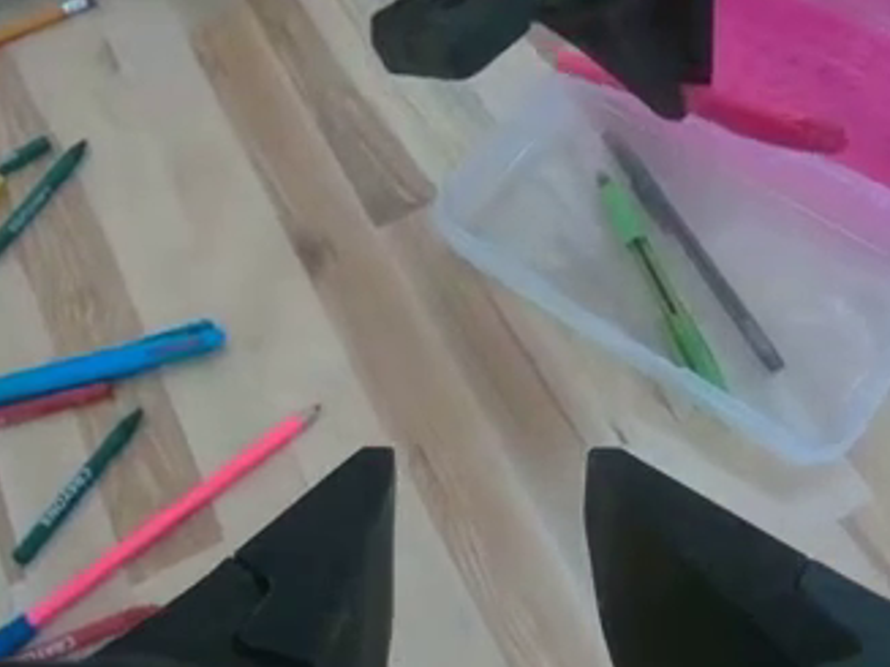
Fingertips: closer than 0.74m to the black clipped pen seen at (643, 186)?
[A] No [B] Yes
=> [B] Yes
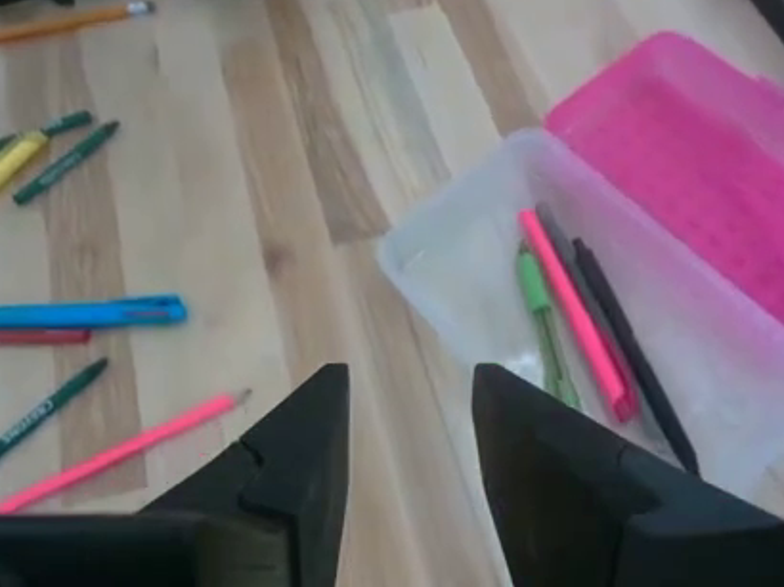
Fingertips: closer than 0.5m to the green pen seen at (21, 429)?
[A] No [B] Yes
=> [B] Yes
